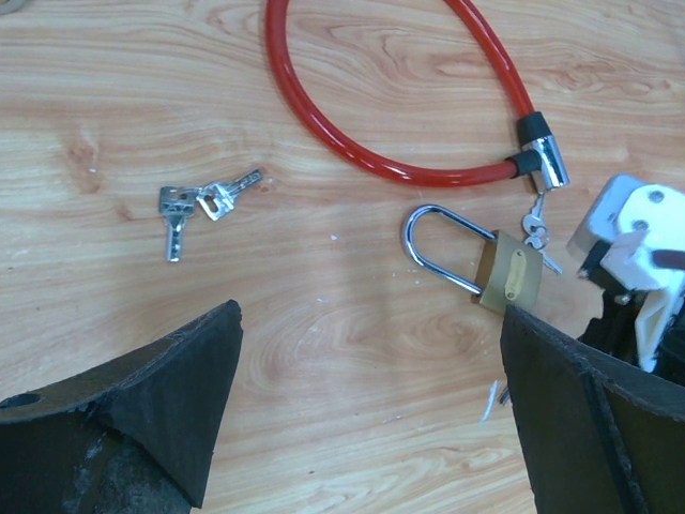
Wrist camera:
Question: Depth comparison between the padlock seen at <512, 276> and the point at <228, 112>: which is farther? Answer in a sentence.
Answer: From the camera's viewpoint, the farther of the padlock seen at <512, 276> and the point at <228, 112> is the padlock seen at <512, 276>.

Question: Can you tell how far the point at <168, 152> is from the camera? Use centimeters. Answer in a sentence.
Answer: The scene depth at the point at <168, 152> is 26.1cm.

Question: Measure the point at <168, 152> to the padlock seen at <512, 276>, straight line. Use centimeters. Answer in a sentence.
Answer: The actual distance between the point at <168, 152> and the padlock seen at <512, 276> is close to 23.4cm.

